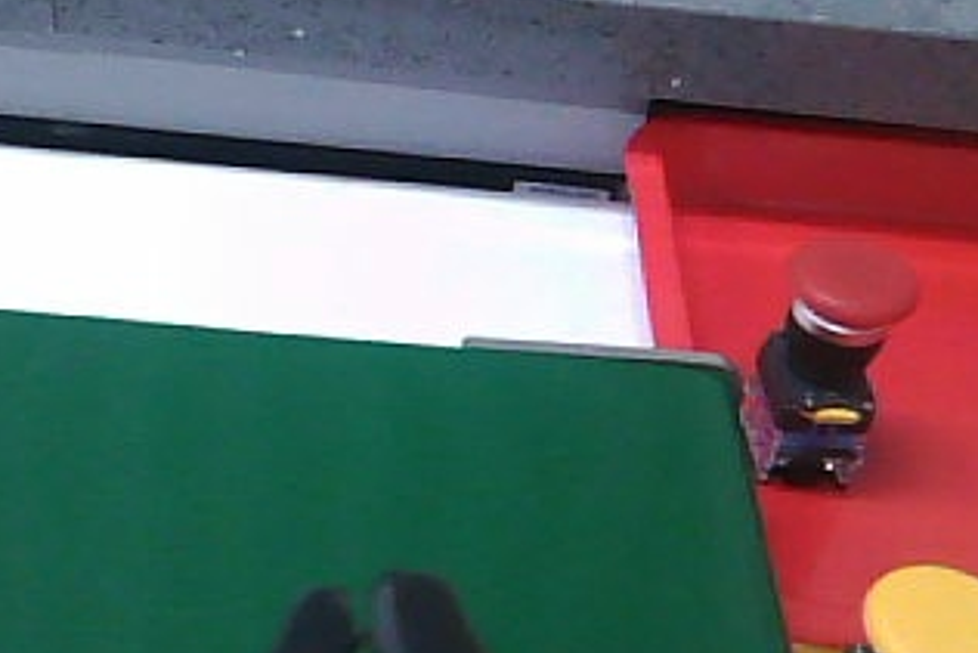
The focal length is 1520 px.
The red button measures 36 mm across.
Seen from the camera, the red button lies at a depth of 447 mm.
